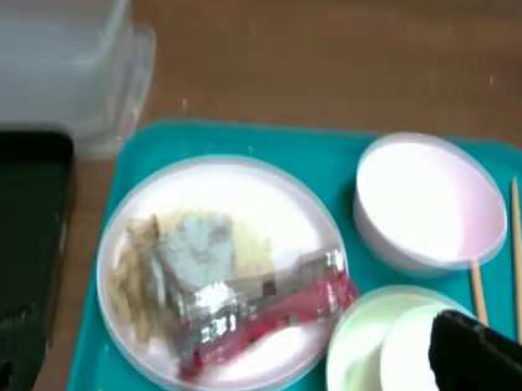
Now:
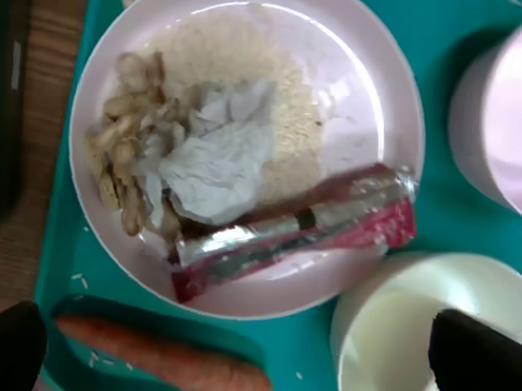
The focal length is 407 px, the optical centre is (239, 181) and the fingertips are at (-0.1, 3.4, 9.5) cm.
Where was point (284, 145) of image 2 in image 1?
[247, 257]
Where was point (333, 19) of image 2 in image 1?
[261, 178]
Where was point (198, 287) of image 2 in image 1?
[200, 355]
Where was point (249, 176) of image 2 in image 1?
[220, 258]
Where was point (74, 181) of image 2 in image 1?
[101, 305]
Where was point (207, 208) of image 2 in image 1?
[193, 278]
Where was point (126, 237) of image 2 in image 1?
[140, 345]
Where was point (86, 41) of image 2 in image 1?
[107, 213]
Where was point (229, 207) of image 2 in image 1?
[209, 278]
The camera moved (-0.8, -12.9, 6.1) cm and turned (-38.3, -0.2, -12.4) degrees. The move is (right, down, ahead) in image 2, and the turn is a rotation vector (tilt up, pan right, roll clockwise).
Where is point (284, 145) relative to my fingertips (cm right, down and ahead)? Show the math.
Match in image 1: (247, 257)
Lens distortion: small
With the camera's turn undone = (247, 257) rotated by (38.3, 0.2, 12.4) degrees = (264, -30)
Parallax in y = -30 - 145 = -175 px
Pixels from centre = -30 - 181 = -211 px
Depth = (focal length * move down - pixels from centre * move ahead) / parallax = (407 * (-12.9) - (-211) * 6.1) / (-175) = (-5250.3 - (-1287.1)) / (-175) = -3963.2 / (-175) = 22.6 cm
Right of the camera = (x - centre x) * depth / focal length = (284 - 239) * 22.6 / 407 = 2.5 cm
Down from the camera = (y - centre y) * depth / focal length = (145 - 181) * 22.6 / 407 = -2.0 cm
From the fingertips = (right, down, depth) - fingertips = (2.5, -2.0, 22.6) - (-0.1, 3.4, 9.5) = (2.6, -5.4, 13.1) cm
Between the fingers? no
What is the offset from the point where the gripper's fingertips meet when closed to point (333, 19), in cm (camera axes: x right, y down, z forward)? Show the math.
Match in image 1: (261, 178)
Lens distortion: small
With the camera's turn undone = (261, 178) rotated by (38.3, 0.2, 12.4) degrees = (305, -135)
Parallax in y = -135 - 19 = -154 px
Pixels from centre = -135 - 181 = -316 px
Depth = (focal length * move down - pixels from centre * move ahead) / parallax = (407 * (-12.9) - (-316) * 6.1) / (-154) = (-5250.3 - (-1927.6)) / (-154) = -3322.7 / (-154) = 21.6 cm
Right of the camera = (x - centre x) * depth / focal length = (333 - 239) * 21.6 / 407 = 5.0 cm
Down from the camera = (y - centre y) * depth / focal length = (19 - 181) * 21.6 / 407 = -8.6 cm
From the fingertips = (right, down, depth) - fingertips = (5.0, -8.6, 21.6) - (-0.1, 3.4, 9.5) = (5.1, -12.0, 12.1) cm
Between the fingers? no
